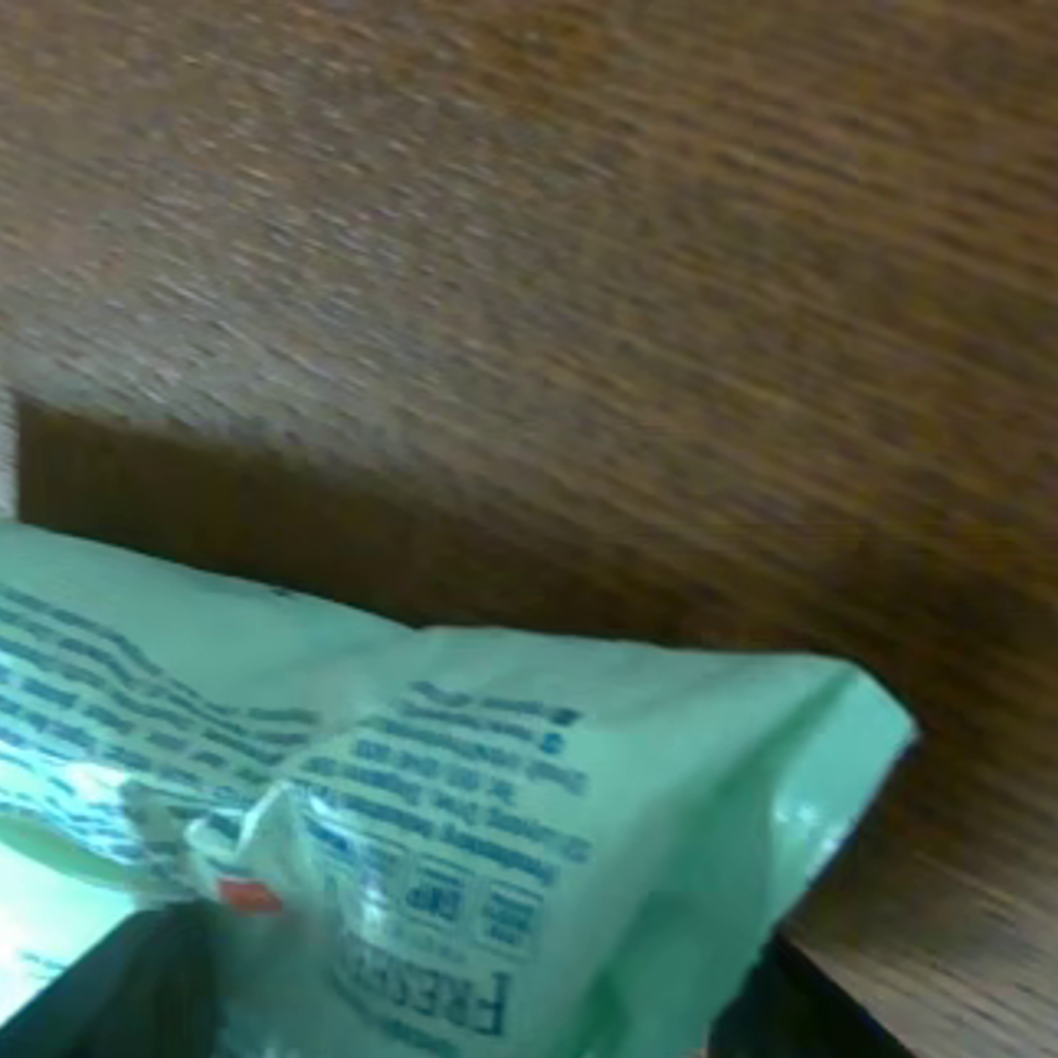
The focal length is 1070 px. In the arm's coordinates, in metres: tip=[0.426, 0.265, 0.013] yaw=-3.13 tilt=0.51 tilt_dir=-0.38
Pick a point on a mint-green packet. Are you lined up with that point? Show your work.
Mint-green packet: at (509, 823)
Spot straight below the gripper: (427, 976)
Gap right in the image ≈ 0.011 m
Gap up in the image ≈ 0.022 m
Image right, in the arm's axes = (cos(yaw), sin(yaw)) = (cos(-3.13), sin(-3.13)) = (-1.000, -0.012)
Image up, in the arm's axes = (-sin(yaw), cos(yaw)) = (0.012, -1.000)
Move = gap right × image right + gap up × image up = 0.011 × (-1.000, -0.012) + 0.022 × (0.012, -1.000) = (-0.011, -0.022) m
Target = tip + move = (0.426, 0.265) + (-0.011, -0.022) = (0.415, 0.243) m
Distance to move = √((-0.011)² + (-0.022)²) = 0.025 m
Lined up (within 0.02 m)? 0.025 ≥ 0.02, so no
